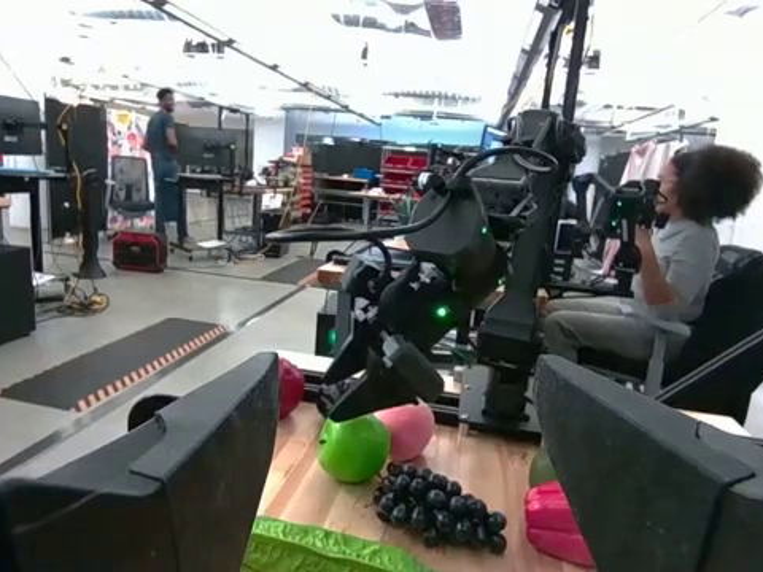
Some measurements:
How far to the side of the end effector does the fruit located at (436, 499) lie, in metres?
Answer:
Looks like 0.050 metres to the right.
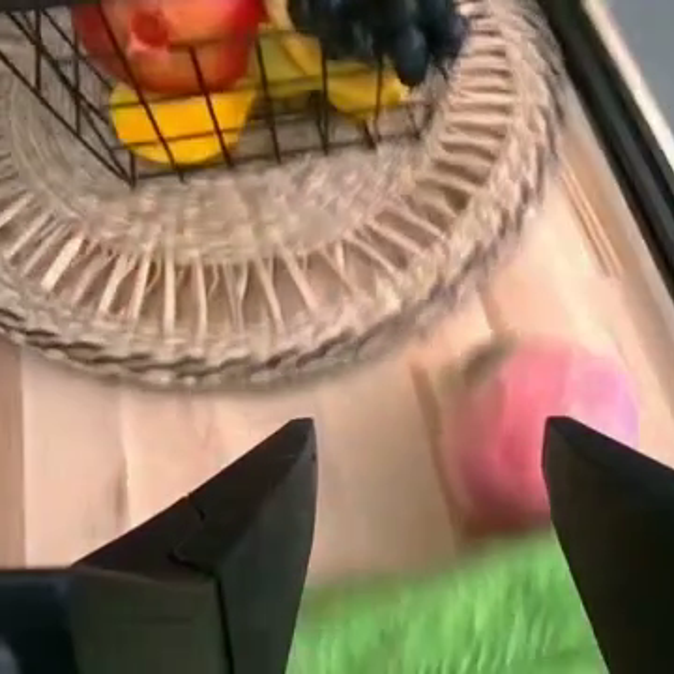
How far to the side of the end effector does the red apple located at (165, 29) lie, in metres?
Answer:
Looks like 0.091 metres to the left.
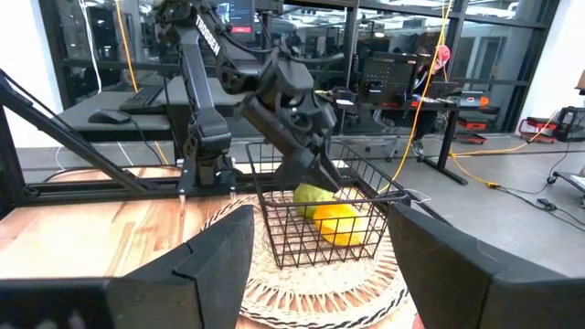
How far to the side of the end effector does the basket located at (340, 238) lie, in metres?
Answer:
Looks like 0.060 metres to the right.
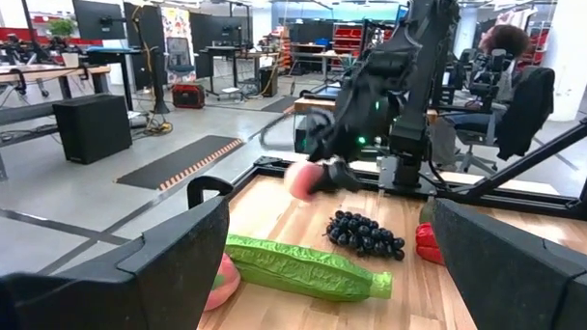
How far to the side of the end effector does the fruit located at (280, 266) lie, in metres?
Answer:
Looks like 0.049 metres to the left.
